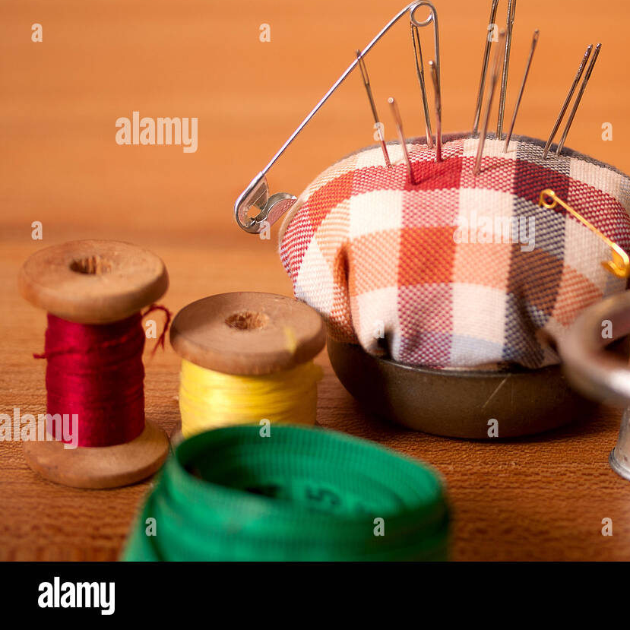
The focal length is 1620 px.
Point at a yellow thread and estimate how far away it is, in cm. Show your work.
Location: (246, 397)
Edges: (178, 400), (315, 393)
Span in the image = sqrt((315 - 178)^2 + (400 - 393)^2) = 137 px
Real span ≈ 2.3 cm
Depth = focal length * real span / span in the image = 1620 * 2.3 / 137 = 27.2 cm
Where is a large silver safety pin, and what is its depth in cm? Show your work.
Location: (261, 179)
Edges: (237, 225), (428, 1)
Span in the image = sqrt((428 - 237)^2 + (225 - 1)^2) = 294 px
Real span ≈ 5.6 cm
Depth = focal length * real span / span in the image = 1620 * 5.6 / 294 = 30.9 cm
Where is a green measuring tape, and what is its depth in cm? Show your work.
Location: (290, 501)
Edges: (145, 504), (444, 501)
Span in the image = sqrt((444 - 145)^2 + (504 - 501)^2) = 299 px
Real span ≈ 4.4 cm
Depth = focal length * real span / span in the image = 1620 * 4.4 / 299 = 23.8 cm
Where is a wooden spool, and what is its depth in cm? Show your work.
Location: (95, 303)
Edges: (91, 239), (101, 487)
Span in the image = sqrt((101 - 91)^2 + (487 - 239)^2) = 248 px
Real span ≈ 4.1 cm
Depth = focal length * real span / span in the image = 1620 * 4.1 / 248 = 26.8 cm
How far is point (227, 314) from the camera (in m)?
0.280
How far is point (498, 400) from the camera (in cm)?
28.0
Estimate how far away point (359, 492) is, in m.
0.247
